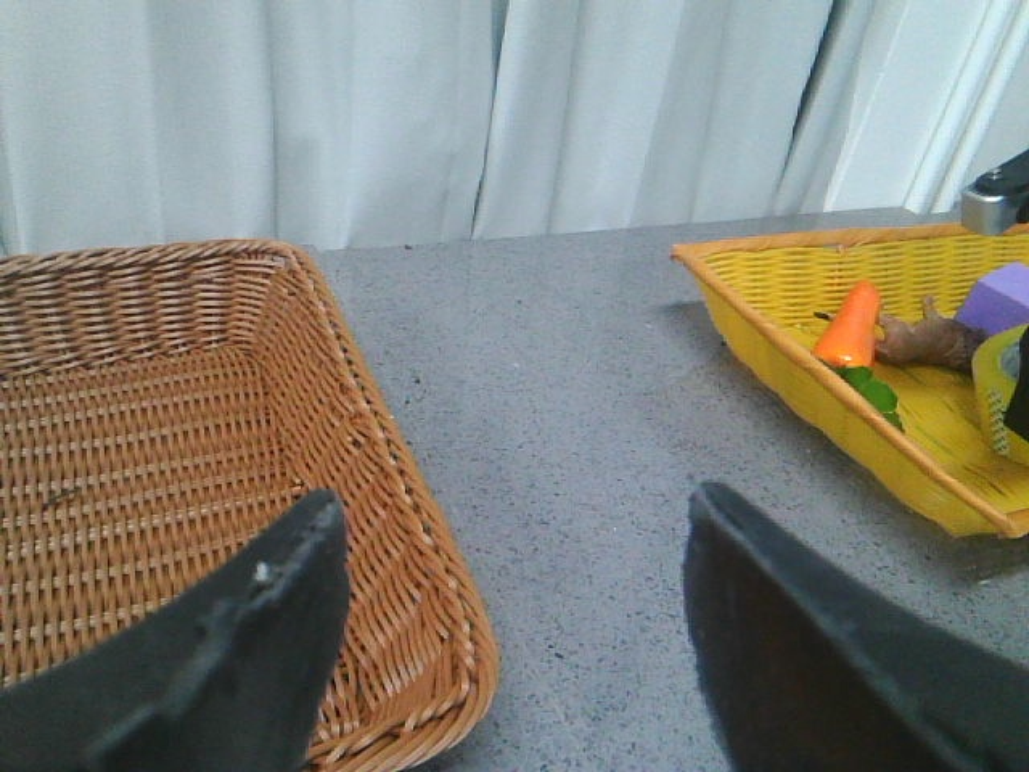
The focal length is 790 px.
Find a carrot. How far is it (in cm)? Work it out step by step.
Position in the image: (844, 344)
Edge pixels: (836, 315), (875, 340)
Size in pixels = √((875 - 836)² + (340 - 315)²) = 46 px
True size ≈ 3.2 cm
Depth = focal length × true size / size in pixels = 790 × 3.2 / 46 = 55.0 cm
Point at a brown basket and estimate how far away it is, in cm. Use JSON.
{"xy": [187, 386], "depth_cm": 44.0}
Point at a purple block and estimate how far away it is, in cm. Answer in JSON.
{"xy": [994, 306], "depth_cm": 59.0}
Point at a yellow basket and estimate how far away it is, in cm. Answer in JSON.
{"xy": [766, 285], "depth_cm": 59.7}
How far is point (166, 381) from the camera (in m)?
0.440
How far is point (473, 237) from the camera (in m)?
0.686
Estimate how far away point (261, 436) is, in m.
0.417
